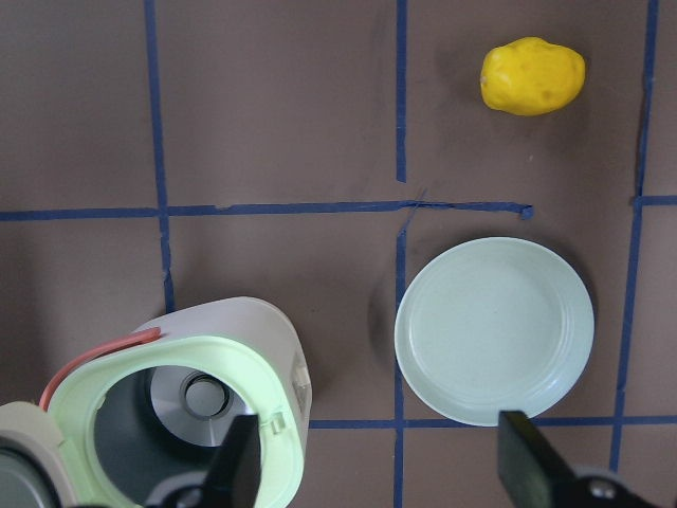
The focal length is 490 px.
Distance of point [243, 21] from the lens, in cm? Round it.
47 cm
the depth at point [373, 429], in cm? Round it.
54 cm
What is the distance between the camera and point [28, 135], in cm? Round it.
49 cm
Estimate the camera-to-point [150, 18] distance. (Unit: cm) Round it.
47 cm
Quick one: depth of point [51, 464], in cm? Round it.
35 cm
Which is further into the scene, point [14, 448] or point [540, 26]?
point [540, 26]
